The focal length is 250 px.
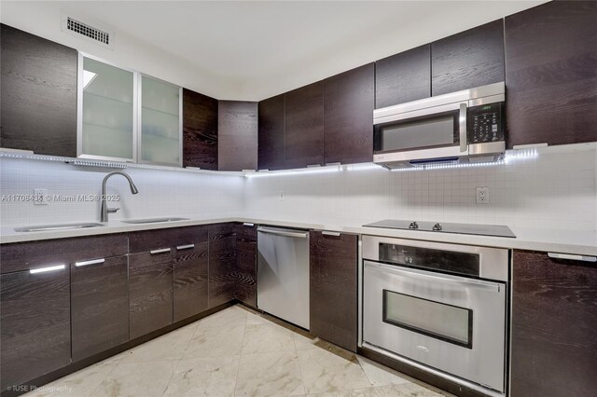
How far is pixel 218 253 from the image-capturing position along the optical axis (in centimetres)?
237

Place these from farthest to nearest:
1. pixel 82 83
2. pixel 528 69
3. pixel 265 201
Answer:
pixel 265 201
pixel 82 83
pixel 528 69

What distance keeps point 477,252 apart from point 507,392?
27.3 inches

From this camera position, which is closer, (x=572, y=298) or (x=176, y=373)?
(x=572, y=298)

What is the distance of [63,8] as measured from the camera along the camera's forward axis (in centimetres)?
174

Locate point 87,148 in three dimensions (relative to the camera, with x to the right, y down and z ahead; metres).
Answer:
(-1.54, -0.36, 1.85)

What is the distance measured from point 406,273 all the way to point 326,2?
1831 millimetres

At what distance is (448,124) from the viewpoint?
1582 millimetres

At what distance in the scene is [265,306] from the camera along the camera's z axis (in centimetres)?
227

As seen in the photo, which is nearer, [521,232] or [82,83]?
[521,232]

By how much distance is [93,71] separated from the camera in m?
1.87

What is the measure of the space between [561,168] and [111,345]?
3.08m

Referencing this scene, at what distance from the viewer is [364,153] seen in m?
1.97

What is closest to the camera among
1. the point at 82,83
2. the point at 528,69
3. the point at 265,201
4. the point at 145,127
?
the point at 528,69

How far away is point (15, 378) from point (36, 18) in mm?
2188

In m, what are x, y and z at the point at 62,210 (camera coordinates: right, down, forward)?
(-1.83, 0.09, 1.96)

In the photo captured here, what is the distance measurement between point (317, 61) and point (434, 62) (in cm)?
111

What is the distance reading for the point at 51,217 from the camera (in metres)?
1.91

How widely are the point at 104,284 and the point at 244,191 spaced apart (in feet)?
6.04

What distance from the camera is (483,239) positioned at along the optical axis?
1.28 metres

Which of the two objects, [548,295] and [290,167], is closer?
[548,295]

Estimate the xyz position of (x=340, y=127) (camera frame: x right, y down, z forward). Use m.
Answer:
(0.34, -0.59, 2.09)

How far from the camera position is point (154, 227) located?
75.2 inches
